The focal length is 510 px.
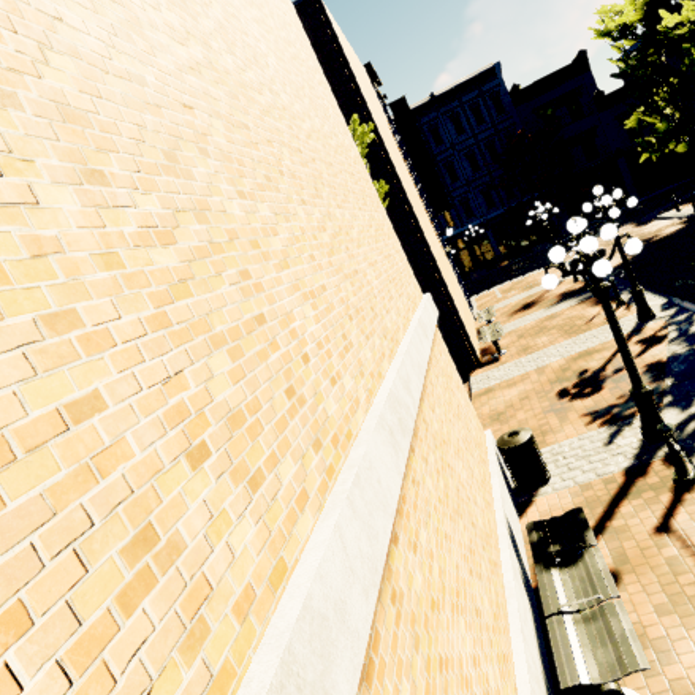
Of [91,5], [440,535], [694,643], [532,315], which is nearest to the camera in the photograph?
[91,5]

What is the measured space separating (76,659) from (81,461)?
41cm

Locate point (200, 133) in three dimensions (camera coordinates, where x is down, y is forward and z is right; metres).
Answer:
(-1.09, 2.62, -0.74)

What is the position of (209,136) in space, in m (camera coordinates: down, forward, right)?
(-1.12, 2.71, -0.71)

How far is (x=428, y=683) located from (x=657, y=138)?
2789 cm

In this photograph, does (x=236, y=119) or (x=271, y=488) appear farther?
(x=236, y=119)

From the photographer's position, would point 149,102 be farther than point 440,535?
No

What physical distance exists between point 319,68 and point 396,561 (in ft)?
23.8

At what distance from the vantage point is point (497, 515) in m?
6.29

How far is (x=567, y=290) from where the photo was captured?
65.3 ft

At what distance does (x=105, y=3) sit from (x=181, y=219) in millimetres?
1039

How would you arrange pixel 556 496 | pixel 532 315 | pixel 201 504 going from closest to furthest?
pixel 201 504 < pixel 556 496 < pixel 532 315

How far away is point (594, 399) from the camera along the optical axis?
9.92 m

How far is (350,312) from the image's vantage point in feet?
12.7

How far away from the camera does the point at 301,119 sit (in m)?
5.01

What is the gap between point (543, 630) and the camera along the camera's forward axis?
215 inches

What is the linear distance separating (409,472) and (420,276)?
12.2 m

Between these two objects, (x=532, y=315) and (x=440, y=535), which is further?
(x=532, y=315)

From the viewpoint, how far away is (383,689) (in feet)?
6.87

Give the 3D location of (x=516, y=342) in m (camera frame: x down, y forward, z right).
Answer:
(-0.18, 16.25, 5.61)

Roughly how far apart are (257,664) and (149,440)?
0.69m

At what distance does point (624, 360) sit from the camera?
747cm

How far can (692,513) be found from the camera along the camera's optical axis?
233 inches
